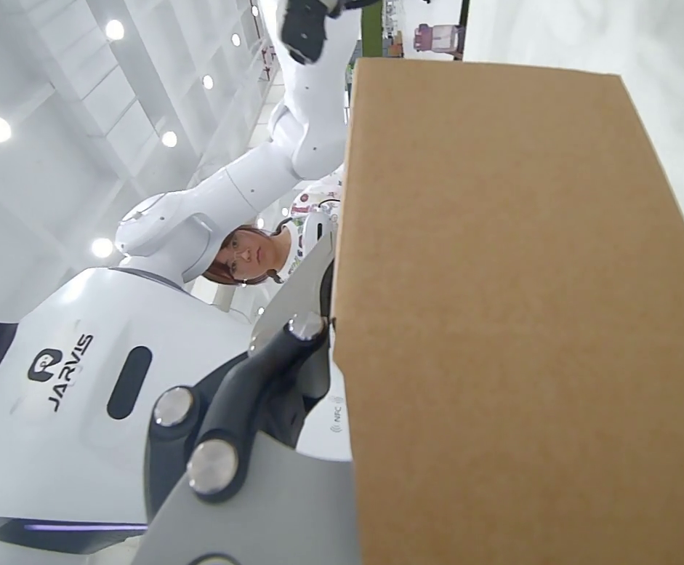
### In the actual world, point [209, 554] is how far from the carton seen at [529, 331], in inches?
2.4 inches

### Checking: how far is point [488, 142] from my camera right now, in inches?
3.0 inches

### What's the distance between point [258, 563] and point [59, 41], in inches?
210.8 inches

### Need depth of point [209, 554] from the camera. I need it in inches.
2.2 inches

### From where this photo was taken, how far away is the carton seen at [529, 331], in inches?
2.3 inches

